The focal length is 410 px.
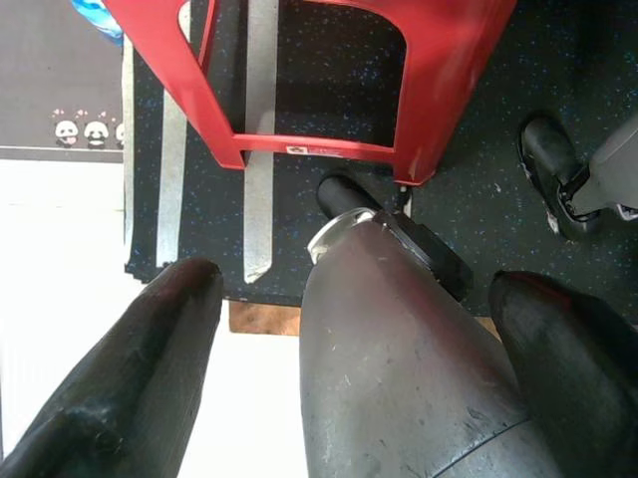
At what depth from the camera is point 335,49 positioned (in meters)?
0.593

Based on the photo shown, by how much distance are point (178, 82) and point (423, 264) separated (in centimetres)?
29.2

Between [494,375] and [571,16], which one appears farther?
[571,16]

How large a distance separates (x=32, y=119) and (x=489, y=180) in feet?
2.653

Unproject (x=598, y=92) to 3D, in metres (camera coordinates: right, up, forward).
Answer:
(0.417, 0.225, 0.580)

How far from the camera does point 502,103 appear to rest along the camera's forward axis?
1.924 feet

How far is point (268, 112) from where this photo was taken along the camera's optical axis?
611 millimetres

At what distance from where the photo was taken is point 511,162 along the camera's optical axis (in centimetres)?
59.5

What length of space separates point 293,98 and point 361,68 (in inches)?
4.38

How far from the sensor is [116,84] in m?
0.704

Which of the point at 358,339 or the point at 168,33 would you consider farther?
the point at 168,33

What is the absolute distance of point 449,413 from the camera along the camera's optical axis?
9.4cm

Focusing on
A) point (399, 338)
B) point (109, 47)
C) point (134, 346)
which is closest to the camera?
point (134, 346)

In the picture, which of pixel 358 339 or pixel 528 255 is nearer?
pixel 358 339

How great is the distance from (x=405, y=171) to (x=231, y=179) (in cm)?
26.4

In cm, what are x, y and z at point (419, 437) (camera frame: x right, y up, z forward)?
(2.4, -4.6, 9.4)

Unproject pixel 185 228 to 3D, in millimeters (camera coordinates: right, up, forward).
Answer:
(-211, 22, 632)

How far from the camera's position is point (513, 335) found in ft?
0.284

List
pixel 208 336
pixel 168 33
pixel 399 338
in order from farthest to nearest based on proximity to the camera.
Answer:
pixel 168 33
pixel 399 338
pixel 208 336

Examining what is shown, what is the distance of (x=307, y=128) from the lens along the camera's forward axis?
0.608m

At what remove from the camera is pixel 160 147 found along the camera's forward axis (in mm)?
620

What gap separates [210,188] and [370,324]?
0.532 metres

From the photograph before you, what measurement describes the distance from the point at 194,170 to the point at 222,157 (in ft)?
0.245
